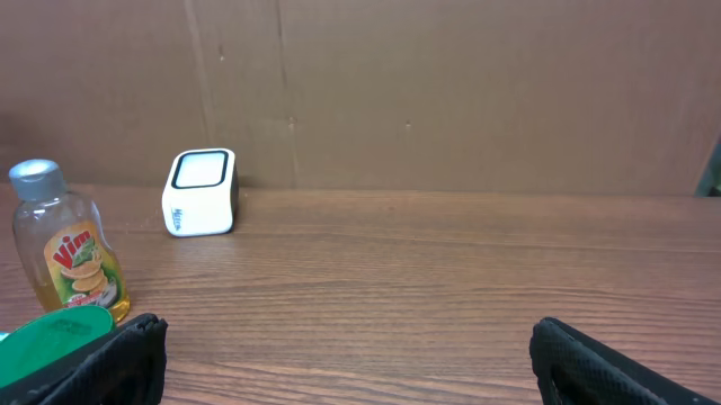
For alignment with the yellow bottle, the direction of travel is left.
Relative to the camera, the yellow bottle sits at a depth of 306 millimetres.
